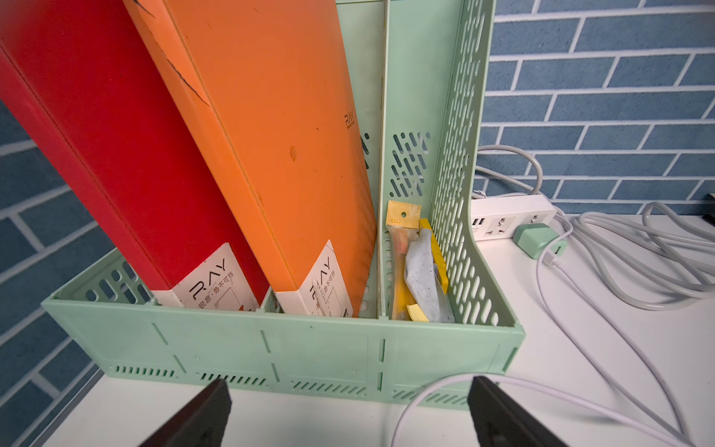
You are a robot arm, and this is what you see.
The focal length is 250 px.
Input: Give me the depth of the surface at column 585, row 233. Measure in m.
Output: 0.368
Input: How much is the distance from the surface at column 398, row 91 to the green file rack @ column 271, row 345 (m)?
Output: 0.298
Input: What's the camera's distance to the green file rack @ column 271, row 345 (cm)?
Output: 17.6
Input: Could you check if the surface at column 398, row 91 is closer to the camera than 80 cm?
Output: Yes.
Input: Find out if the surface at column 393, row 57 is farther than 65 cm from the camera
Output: No.
